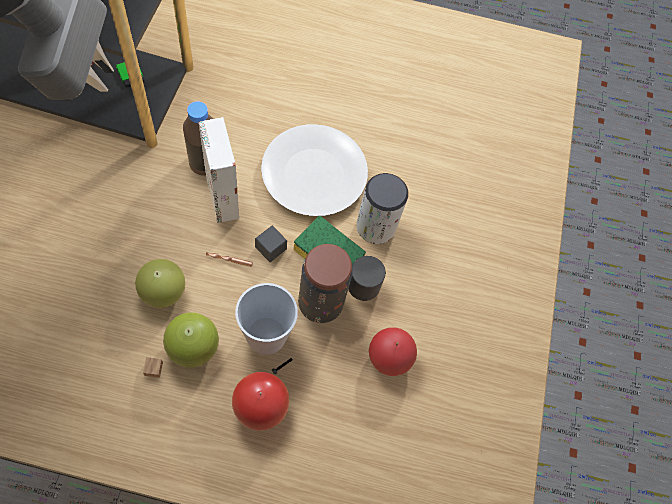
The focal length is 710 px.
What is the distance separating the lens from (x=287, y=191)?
46.36 inches

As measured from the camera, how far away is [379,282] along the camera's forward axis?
3.504 feet

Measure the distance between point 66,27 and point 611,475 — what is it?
182.1cm

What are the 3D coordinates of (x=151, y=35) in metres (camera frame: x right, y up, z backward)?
(-0.341, 0.400, -1.299)

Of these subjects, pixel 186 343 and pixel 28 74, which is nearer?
pixel 28 74

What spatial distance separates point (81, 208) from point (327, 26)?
574 mm

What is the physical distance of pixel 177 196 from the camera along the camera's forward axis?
45.80 inches

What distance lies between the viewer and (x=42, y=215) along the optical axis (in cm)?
112.6

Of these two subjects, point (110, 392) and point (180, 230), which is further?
point (180, 230)

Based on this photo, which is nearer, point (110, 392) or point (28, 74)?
point (28, 74)

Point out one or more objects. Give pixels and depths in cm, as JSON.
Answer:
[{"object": "can", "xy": [381, 208], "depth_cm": 105.2}, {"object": "block", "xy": [153, 367], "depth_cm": 102.3}, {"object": "jar", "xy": [324, 283], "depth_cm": 96.3}, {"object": "cylinder", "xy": [366, 278], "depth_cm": 106.9}]

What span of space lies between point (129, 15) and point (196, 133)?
0.635 ft

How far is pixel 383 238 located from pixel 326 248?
0.18m

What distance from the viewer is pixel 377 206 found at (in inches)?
41.43

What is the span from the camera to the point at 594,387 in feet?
6.80

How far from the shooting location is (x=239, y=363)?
1055 millimetres

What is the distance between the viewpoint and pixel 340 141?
1220 mm

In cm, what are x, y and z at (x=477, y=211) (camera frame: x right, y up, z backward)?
(24.0, 6.9, -120.4)
